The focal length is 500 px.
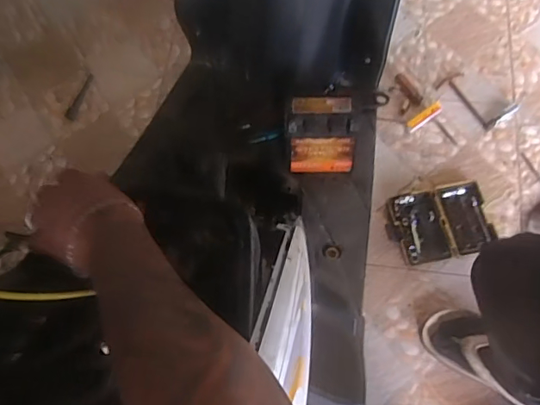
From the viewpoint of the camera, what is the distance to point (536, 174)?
3.468 ft

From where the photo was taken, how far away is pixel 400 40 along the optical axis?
47.76 inches

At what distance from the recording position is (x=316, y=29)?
32.84 inches

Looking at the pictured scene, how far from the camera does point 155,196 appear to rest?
51.7 cm

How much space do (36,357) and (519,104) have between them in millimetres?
1076

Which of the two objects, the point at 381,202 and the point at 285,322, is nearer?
the point at 285,322

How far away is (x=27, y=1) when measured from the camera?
1.244 meters

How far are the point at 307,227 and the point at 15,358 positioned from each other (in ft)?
1.351

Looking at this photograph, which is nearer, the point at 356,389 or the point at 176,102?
the point at 356,389

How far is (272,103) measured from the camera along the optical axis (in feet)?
2.873

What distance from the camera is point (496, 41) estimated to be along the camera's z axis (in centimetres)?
119.6

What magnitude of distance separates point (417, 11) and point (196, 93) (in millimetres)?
683

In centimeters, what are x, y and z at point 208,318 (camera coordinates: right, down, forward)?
(-3.7, 6.9, 29.9)

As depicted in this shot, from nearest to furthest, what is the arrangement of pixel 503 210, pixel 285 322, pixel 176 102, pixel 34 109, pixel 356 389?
1. pixel 285 322
2. pixel 356 389
3. pixel 176 102
4. pixel 503 210
5. pixel 34 109

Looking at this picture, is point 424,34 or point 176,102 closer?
point 176,102

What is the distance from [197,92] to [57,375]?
0.537m

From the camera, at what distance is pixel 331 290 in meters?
0.624

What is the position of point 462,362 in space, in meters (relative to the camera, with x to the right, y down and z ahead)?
(0.339, 0.282, 0.886)

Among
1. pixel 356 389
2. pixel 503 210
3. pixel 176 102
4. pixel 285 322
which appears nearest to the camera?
pixel 285 322

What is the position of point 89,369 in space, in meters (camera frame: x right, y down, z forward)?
(-0.184, 0.169, 0.507)

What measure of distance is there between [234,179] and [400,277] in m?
0.408

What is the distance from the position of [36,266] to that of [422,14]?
1.105 metres

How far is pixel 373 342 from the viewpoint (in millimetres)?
938
